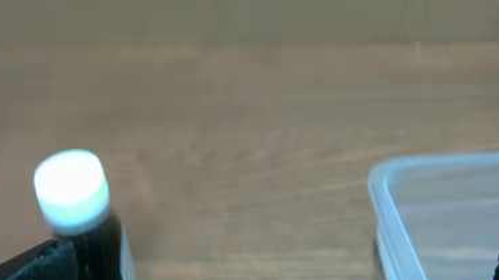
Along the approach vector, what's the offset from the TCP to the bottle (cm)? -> 9.0
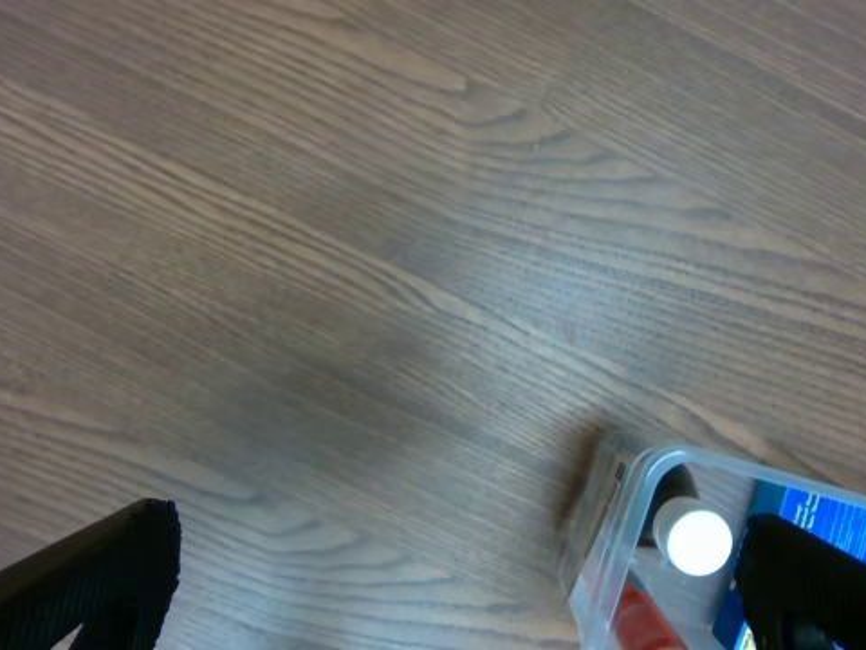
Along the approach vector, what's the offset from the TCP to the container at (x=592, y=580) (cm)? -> 13.4
